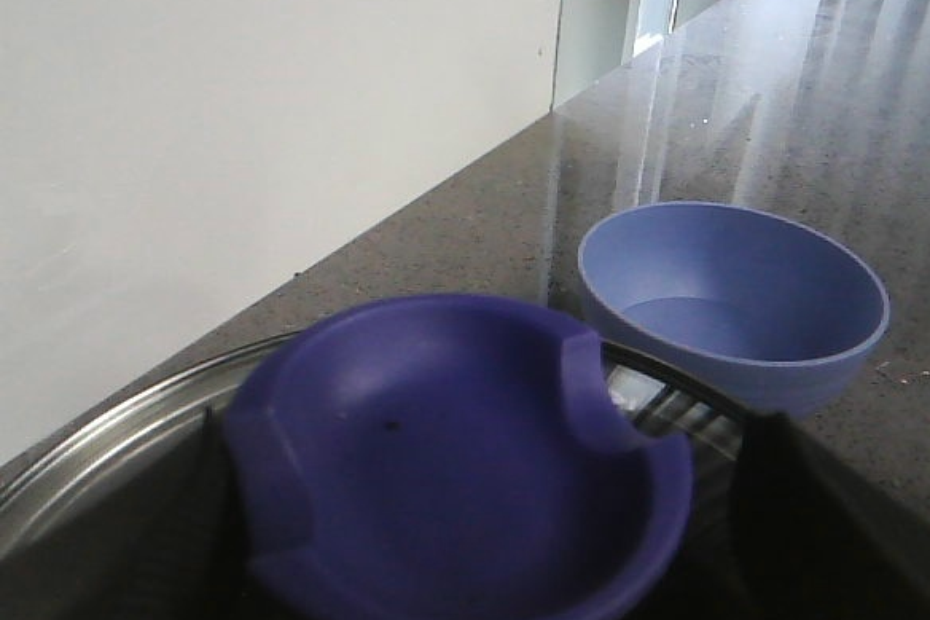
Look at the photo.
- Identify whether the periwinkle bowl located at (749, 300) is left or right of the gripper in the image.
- right
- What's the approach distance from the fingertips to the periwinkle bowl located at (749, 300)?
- 0.314 metres
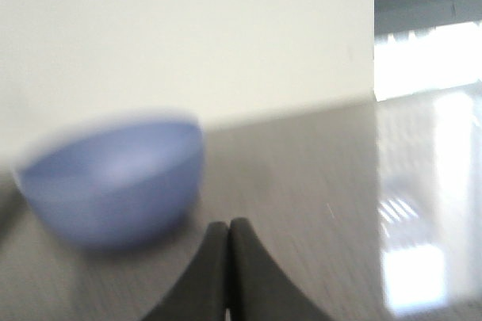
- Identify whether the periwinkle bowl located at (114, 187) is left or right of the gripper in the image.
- left
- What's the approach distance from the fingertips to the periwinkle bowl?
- 0.137 metres
